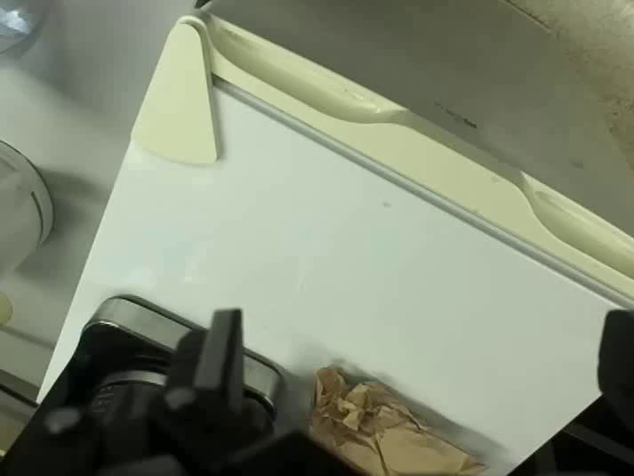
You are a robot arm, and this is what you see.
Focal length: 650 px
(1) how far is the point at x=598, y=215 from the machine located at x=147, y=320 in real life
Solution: 405 mm.
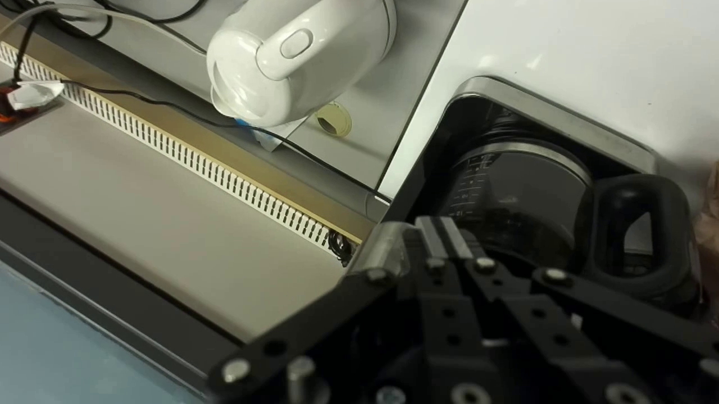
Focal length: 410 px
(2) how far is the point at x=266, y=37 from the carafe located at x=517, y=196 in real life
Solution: 269 mm.
